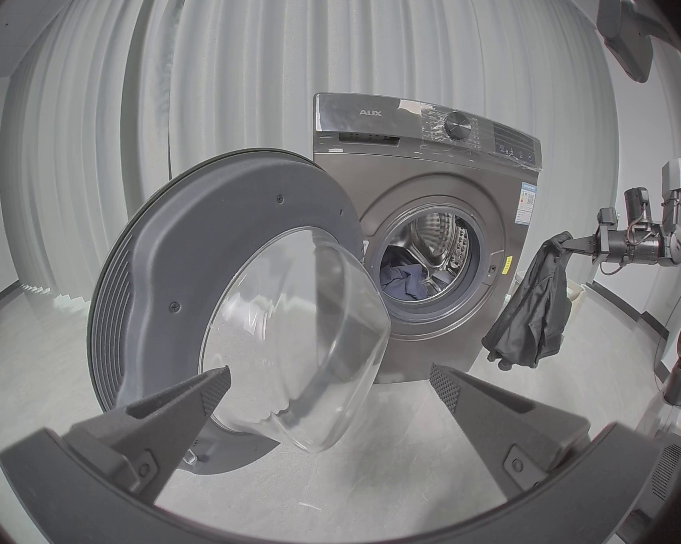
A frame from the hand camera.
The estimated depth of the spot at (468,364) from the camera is 69 cm.
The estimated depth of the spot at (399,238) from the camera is 74 cm.
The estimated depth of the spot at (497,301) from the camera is 56 cm.
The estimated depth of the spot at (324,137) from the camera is 36 cm.
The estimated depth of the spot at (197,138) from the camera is 68 cm.
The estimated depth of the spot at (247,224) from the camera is 16 cm.
